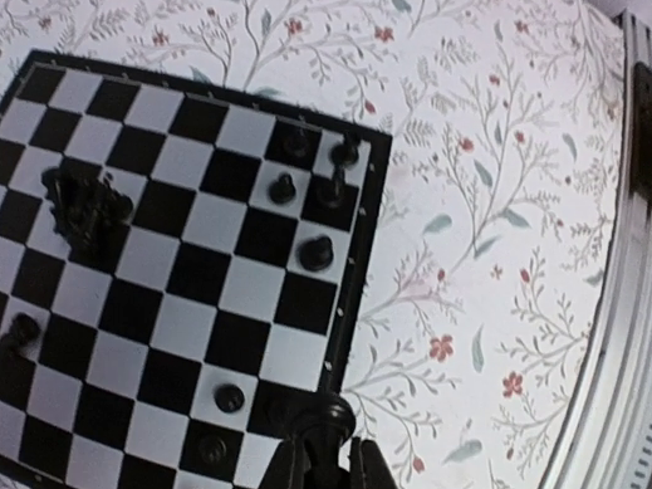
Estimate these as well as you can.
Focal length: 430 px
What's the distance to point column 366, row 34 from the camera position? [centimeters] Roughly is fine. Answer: 32 cm
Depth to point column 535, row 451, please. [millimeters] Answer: 258 mm
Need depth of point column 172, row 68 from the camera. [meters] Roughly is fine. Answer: 0.28 m
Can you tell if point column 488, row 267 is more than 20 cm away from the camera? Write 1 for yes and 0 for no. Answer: 1
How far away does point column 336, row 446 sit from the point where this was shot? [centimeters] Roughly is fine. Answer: 9 cm
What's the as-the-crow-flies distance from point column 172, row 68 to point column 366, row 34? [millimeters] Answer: 157 mm
